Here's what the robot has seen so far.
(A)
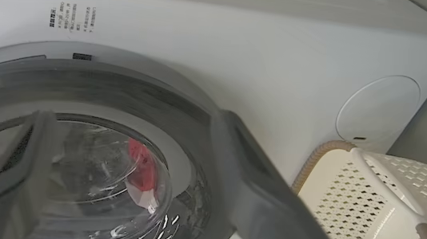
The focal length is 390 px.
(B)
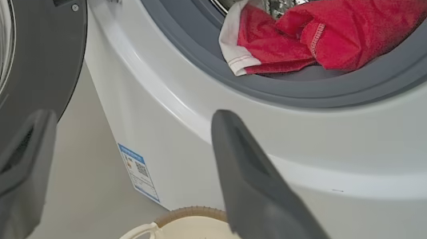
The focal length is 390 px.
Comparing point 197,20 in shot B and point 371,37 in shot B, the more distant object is point 197,20 in shot B.
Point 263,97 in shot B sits 0.385 metres from the camera.
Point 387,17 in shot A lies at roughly 0.489 metres from the camera.
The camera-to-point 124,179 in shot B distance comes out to 0.737 metres.
